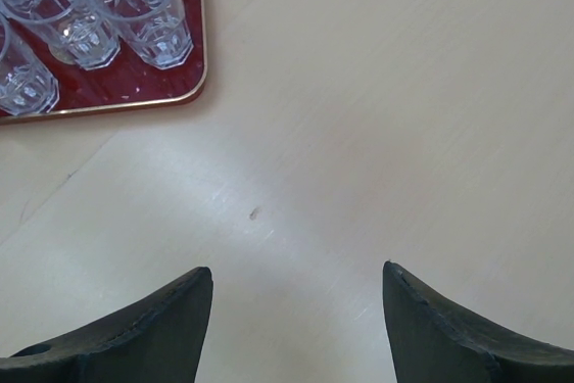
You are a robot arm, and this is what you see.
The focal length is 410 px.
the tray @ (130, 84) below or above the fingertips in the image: above
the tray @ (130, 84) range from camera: 34.1 centimeters
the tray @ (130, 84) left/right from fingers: 14.7 centimeters left
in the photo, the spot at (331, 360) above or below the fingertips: below
